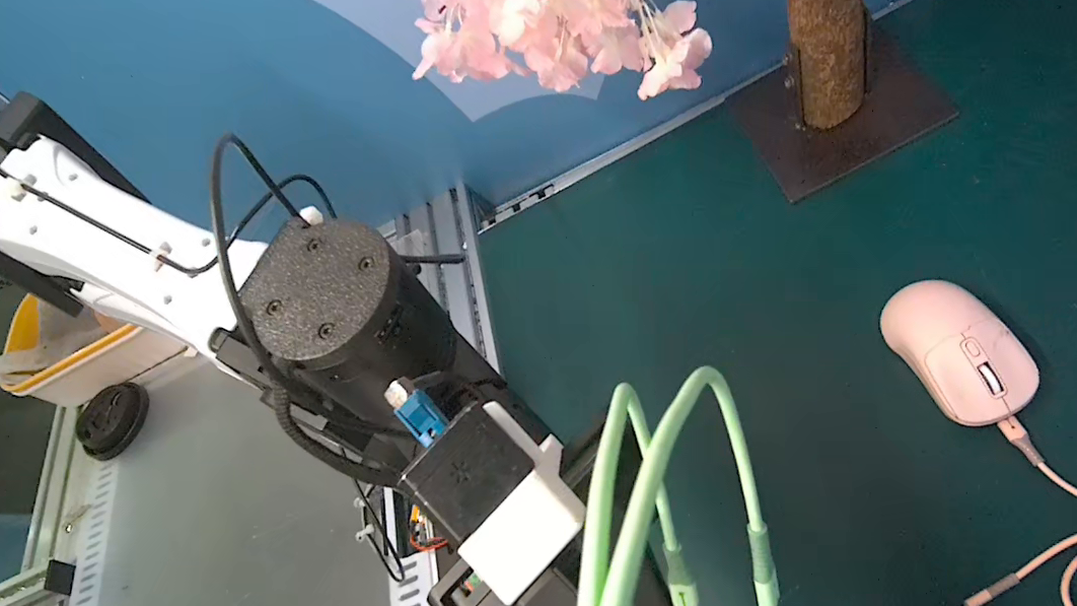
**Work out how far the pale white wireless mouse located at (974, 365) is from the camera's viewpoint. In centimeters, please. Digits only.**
43.6

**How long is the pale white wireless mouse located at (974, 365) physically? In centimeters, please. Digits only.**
10.3

